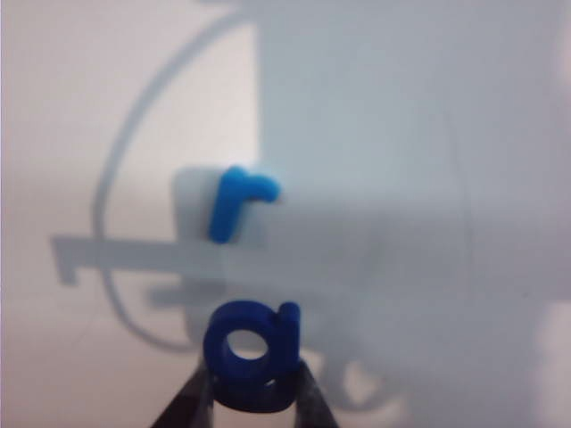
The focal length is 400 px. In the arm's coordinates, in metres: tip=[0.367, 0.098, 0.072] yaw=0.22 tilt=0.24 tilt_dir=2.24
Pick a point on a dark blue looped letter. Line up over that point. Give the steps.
Dark blue looped letter: at (250, 343)
Where the gripper would land: (258, 352)
Gap right in the image ≈ -0.009 m
Gap up in the image ≈ -0.023 m, after correcting for the viewing angle (in raw pixels, the point is above the landing spot)
Image right, in the arm's axes = (cos(yaw), sin(yaw)) = (cos(0.22), sin(0.22)) = (0.976, 0.218)
Image up, in the arm's axes = (-sin(yaw), cos(yaw)) = (-0.218, 0.976)
Move = gap right * image right + gap up * image up = -0.009 * (0.976, 0.218) + (-0.023) * (-0.218, 0.976) = (-0.004, -0.024) m
Goal = tip + move = (0.367, 0.098) + (-0.004, -0.024) = (0.363, 0.074) m
Distance to move = sqrt((-0.004)^2 + (-0.024)^2) = 0.024 m
Lined up to begin with (within 0.02 m)? 0.024 >= 0.02, so no
